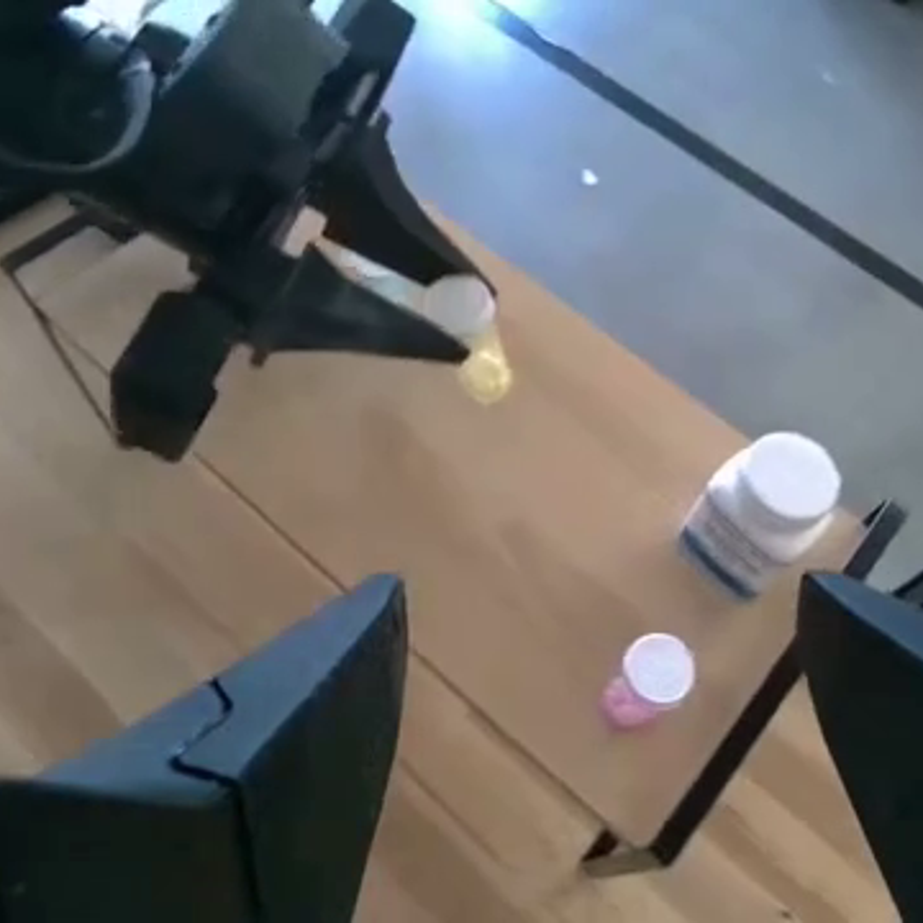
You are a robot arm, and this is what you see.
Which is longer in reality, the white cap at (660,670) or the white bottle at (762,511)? the white bottle
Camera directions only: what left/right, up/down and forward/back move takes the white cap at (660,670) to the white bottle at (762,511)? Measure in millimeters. 43mm right, then 58mm up, then 16mm forward
